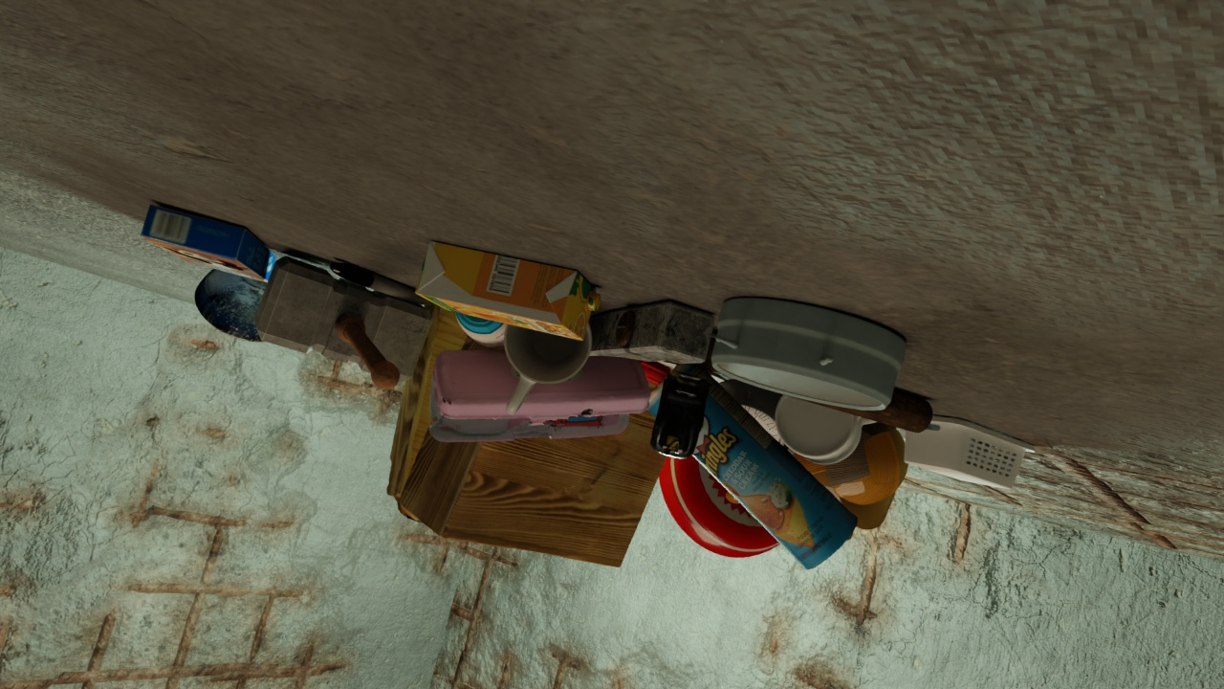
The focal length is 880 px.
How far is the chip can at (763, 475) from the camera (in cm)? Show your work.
Opposite edges: (704, 415), (840, 548)
True size across the view ≈ 18.7 cm
Apparent size = √((840 - 704)² + (548 - 415)²) = 190 px
Depth = focal length × true size / apparent size = 880 × 18.7 / 190 = 86.6 cm
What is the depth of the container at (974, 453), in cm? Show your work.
Opposite edges: (900, 431), (1019, 467)
True size across the view ≈ 12.8 cm
Apparent size = √((1019 - 900)² + (467 - 431)²) = 124 px
Depth = focal length × true size / apparent size = 880 × 12.8 / 124 = 90.8 cm
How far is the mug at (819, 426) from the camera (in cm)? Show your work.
Opposite edges: (774, 416), (859, 441)
True size across the view ≈ 8.6 cm
Apparent size = √((859 - 774)² + (441 - 416)²) = 89 px
Depth = focal length × true size / apparent size = 880 × 8.6 / 89 = 85.0 cm
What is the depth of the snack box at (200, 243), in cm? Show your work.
Opposite edges: (143, 222), (275, 260)
True size across the view ≈ 13.6 cm
Apparent size = √((275 - 143)² + (260 - 222)²) = 137 px
Depth = focal length × true size / apparent size = 880 × 13.6 / 137 = 87.4 cm
